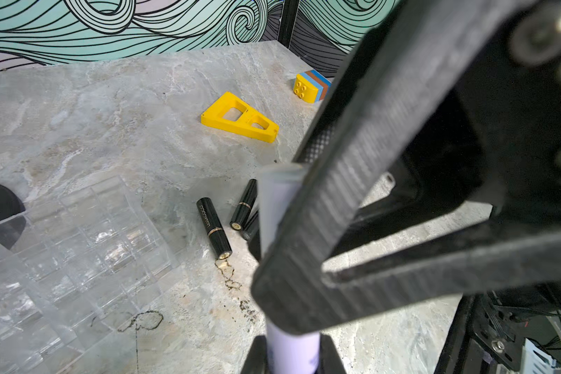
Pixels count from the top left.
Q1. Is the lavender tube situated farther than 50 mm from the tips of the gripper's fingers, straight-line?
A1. no

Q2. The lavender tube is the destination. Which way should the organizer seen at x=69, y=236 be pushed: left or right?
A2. right

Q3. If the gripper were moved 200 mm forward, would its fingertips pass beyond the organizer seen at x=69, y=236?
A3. yes

